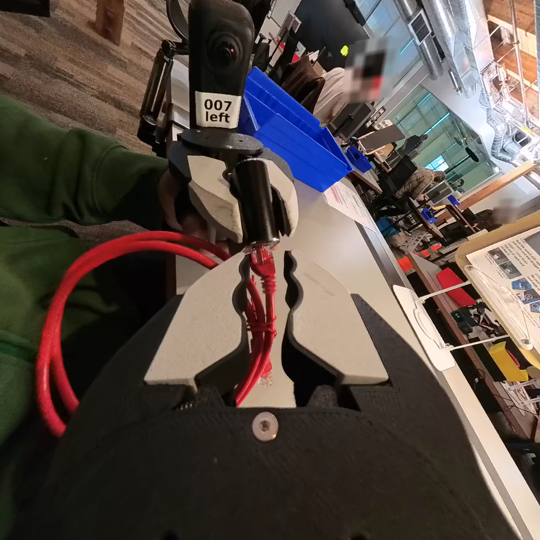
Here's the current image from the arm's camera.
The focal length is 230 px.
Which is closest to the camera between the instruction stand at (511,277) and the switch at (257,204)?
switch
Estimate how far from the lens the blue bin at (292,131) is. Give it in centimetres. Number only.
47.7
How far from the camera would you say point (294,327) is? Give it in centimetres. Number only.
7.9
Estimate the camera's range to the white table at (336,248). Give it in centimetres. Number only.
53.3
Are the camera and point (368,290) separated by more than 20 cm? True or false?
true
